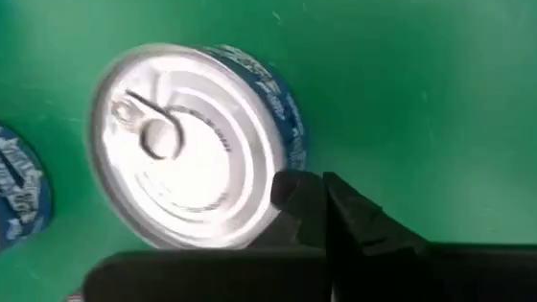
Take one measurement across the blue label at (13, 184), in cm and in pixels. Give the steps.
Physical span ≈ 6.6 cm
Endpoints: (1, 125), (25, 236)
Span in pixels = √((25 - 1)² + (236 - 125)²) = 114 px
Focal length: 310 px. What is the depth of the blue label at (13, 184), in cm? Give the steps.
Distance from the camera = focal length × physical span / span in pixels = 310 × 6.6 / 114 = 17.9 cm
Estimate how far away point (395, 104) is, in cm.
11.4
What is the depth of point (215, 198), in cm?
11.2
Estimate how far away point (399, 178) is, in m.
0.121
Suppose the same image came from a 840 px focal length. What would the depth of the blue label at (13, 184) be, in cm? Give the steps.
Distance from the camera = focal length × physical span / span in pixels = 840 × 6.6 / 114 = 48.6 cm
